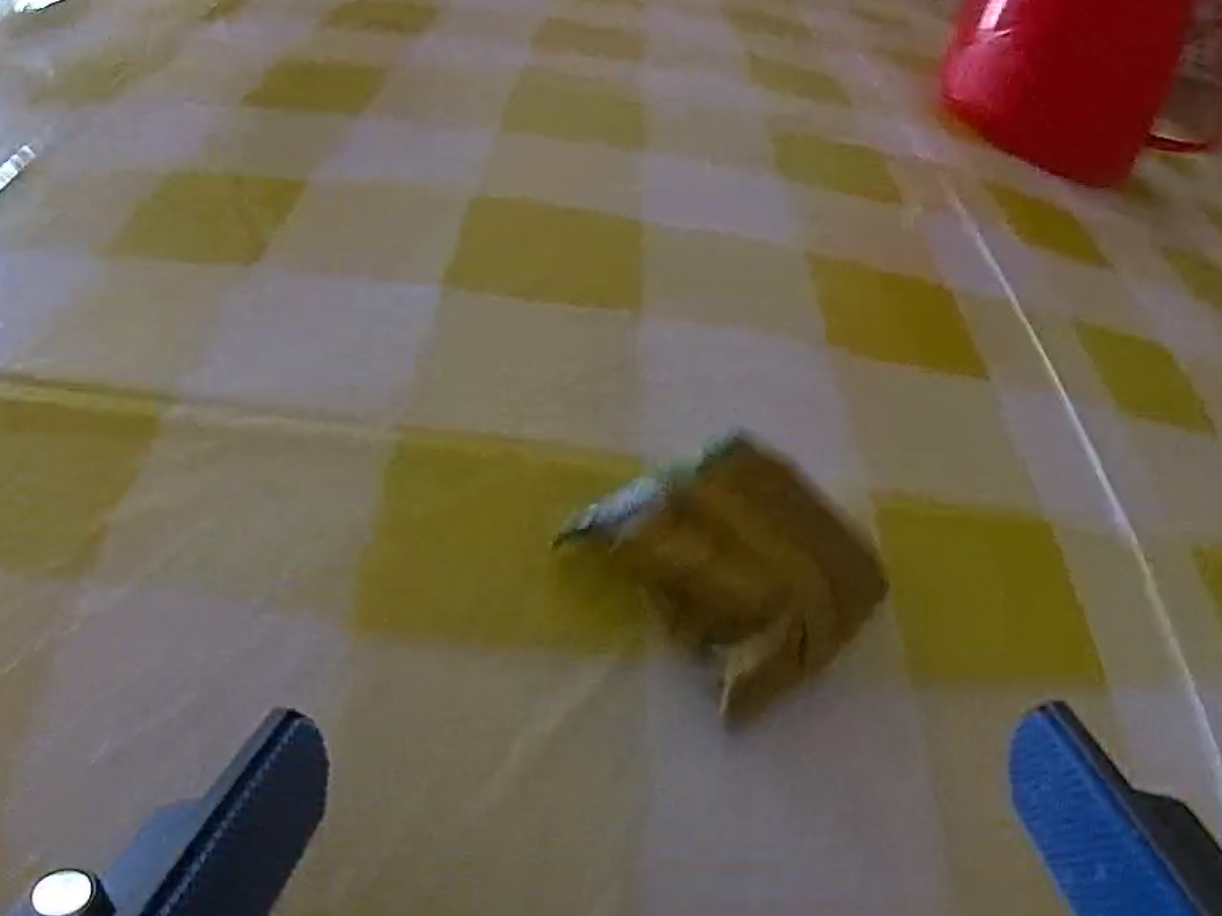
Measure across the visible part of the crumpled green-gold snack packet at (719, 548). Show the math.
Real span ~ 4.9 cm
Opposite edges: (650, 477), (830, 662)
Span in the image = sqrt((830 - 650)**2 + (662 - 477)**2) = 258 px
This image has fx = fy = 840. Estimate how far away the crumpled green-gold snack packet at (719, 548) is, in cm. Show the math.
Distance from the camera = focal length * real span / span in the image = 840 * 4.9 / 258 = 16.0 cm
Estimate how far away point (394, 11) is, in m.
0.376
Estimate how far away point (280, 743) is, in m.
0.095
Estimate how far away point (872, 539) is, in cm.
19.0
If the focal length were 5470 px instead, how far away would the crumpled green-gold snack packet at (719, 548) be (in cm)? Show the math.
Distance from the camera = focal length * real span / span in the image = 5470 * 4.9 / 258 = 103.9 cm
